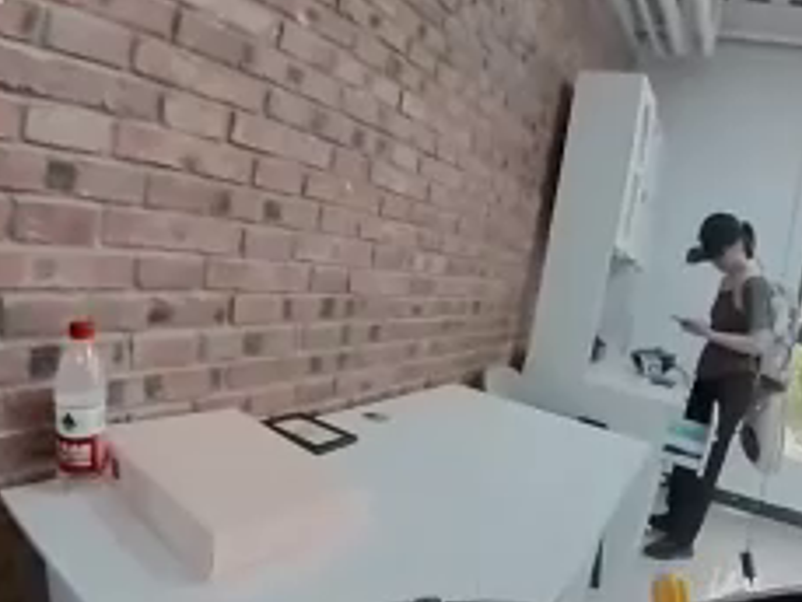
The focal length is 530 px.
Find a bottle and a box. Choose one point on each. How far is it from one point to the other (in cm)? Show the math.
Bottle: at (78, 390), depth ~ 59.4 cm
Box: at (232, 498), depth ~ 59.6 cm
Difference in the image plane ~ 24.5 cm
Depth difference = 59.6 - 59.4 = 0.2 cm
Total distance = sqrt(difference in the image plane**2 + depth difference**2) = sqrt(24.5**2 + 0.2**2) = 24.5 cm
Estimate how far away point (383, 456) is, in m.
0.979
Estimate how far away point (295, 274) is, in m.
0.984
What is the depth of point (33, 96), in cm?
50.5
